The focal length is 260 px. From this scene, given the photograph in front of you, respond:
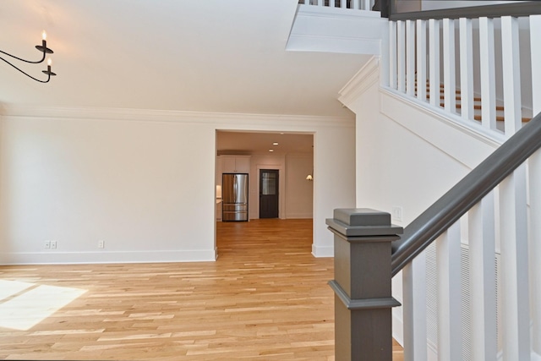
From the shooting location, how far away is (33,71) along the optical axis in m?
2.68

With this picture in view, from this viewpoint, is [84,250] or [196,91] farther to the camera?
[84,250]

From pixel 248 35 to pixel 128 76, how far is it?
1.56m

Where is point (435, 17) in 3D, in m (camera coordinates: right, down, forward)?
(1.17, -1.16, 1.83)

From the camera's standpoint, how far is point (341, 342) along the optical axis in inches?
27.6

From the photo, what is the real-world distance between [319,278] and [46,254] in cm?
406

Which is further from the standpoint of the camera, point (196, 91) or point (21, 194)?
point (21, 194)

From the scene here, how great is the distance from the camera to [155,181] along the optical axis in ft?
13.4

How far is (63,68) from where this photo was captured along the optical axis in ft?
8.53

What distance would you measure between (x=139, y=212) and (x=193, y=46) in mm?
2866

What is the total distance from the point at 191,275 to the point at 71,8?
119 inches

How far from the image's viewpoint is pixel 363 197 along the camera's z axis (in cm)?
273

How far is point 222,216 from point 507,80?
8.04 m

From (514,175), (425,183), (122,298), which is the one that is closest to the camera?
(514,175)

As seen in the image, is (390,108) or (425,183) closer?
(425,183)

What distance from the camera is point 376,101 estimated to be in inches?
96.3

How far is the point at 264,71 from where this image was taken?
266 cm

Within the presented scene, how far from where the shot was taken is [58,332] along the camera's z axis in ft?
6.98

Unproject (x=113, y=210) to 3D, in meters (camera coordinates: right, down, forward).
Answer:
(-2.45, 0.48, 4.02)

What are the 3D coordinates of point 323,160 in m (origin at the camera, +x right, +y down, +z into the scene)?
(0.92, -0.35, 4.50)

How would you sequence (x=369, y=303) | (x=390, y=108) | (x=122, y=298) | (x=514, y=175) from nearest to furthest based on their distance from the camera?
1. (x=369, y=303)
2. (x=514, y=175)
3. (x=390, y=108)
4. (x=122, y=298)

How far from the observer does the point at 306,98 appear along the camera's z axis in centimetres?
347

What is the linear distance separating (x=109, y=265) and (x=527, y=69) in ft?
17.5
